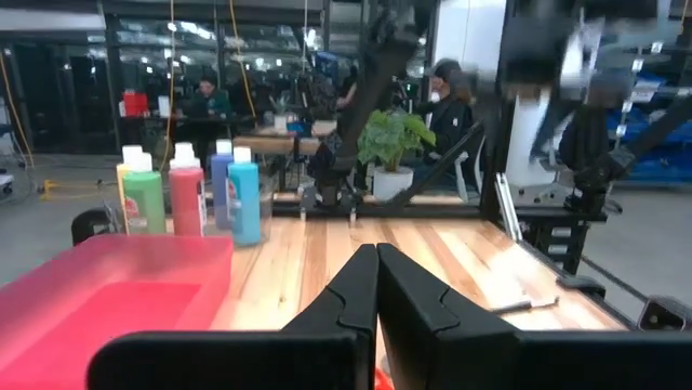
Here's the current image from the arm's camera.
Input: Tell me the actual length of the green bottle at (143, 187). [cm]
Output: Looks like 11.1 cm.
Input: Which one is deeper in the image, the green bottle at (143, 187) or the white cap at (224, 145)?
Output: The more distant is the white cap.
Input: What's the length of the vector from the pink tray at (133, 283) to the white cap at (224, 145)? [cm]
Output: 28.8 cm or so.
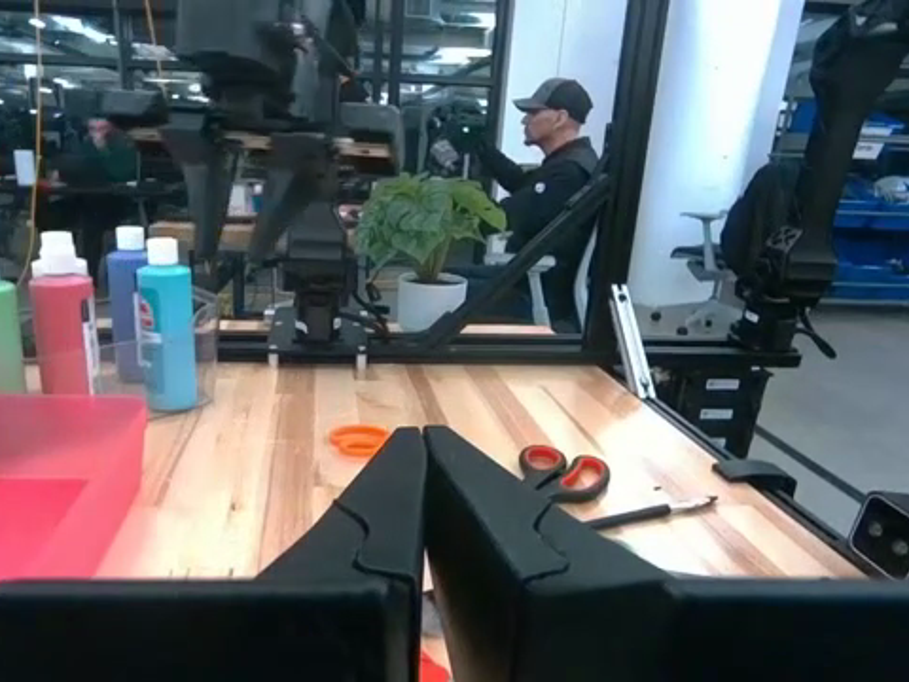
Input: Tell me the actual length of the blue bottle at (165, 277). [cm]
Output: Looks like 16.8 cm.
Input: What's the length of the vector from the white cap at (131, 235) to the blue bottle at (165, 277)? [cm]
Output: 10.4 cm or so.
